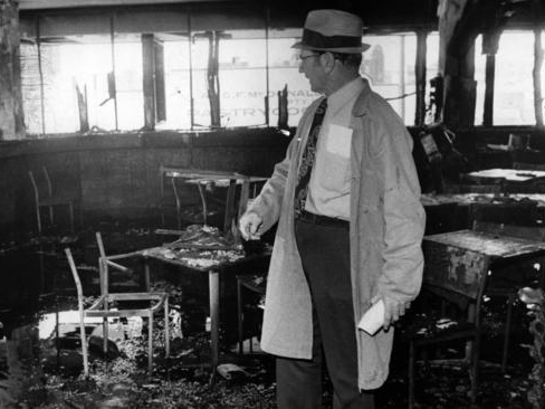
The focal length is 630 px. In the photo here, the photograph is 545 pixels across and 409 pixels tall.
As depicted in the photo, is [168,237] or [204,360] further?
[168,237]

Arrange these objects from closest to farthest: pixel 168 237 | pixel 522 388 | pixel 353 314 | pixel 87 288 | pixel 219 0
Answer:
1. pixel 353 314
2. pixel 522 388
3. pixel 87 288
4. pixel 168 237
5. pixel 219 0

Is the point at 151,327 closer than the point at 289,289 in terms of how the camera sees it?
No

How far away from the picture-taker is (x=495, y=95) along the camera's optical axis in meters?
14.6

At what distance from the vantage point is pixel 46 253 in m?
9.31

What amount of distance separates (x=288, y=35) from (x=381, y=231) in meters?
12.8

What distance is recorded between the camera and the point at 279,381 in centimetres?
327

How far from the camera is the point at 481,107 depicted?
49.3ft

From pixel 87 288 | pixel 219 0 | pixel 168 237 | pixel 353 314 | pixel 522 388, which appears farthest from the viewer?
pixel 219 0

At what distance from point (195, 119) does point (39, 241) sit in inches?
321

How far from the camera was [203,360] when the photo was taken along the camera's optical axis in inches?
204

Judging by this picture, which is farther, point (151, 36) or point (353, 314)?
point (151, 36)

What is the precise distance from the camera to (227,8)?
546 inches

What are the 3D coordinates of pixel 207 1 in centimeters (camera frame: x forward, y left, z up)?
(1366, 143, 442)

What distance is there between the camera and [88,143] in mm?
12187

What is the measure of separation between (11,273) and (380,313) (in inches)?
264

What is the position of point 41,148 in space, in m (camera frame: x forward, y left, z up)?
(11.47, 4.28, 1.05)

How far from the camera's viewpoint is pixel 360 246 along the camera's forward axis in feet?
9.31

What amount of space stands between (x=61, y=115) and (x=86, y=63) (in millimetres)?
1535

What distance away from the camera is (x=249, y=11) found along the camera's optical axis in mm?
13883

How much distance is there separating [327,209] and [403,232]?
16.4 inches

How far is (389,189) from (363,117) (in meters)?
0.36

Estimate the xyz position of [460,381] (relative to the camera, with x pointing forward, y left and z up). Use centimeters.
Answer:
(484, -142, -134)
